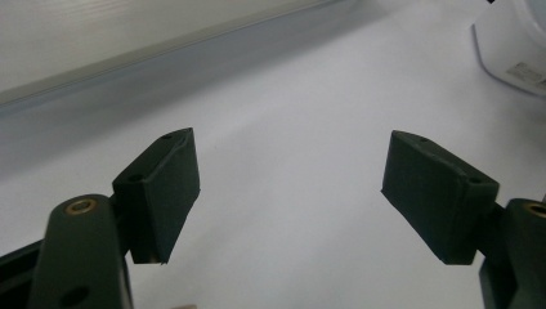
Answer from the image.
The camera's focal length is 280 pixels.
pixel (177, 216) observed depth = 9 centimeters
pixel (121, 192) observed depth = 7 centimeters
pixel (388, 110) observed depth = 27 centimeters
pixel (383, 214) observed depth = 22 centimeters
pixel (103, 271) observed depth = 5 centimeters
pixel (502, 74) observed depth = 34 centimeters
